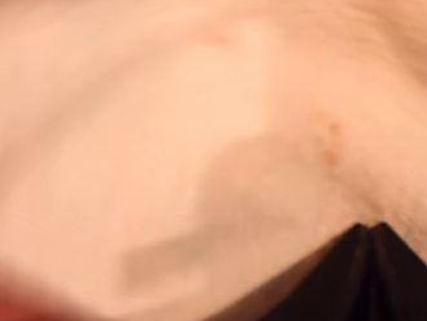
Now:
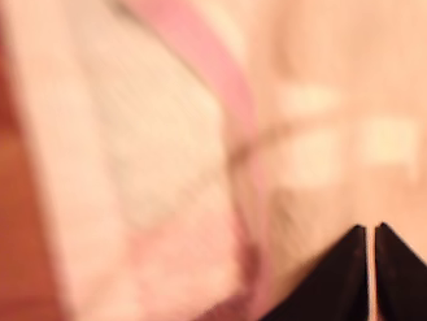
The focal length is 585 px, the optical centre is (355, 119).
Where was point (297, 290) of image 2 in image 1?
on the gripper
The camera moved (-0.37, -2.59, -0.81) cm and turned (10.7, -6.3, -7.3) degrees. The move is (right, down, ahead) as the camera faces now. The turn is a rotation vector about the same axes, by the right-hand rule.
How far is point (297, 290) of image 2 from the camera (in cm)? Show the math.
In image 1: it moves with the camera, so can't triangulate
Estimated depth: about 9.9 cm
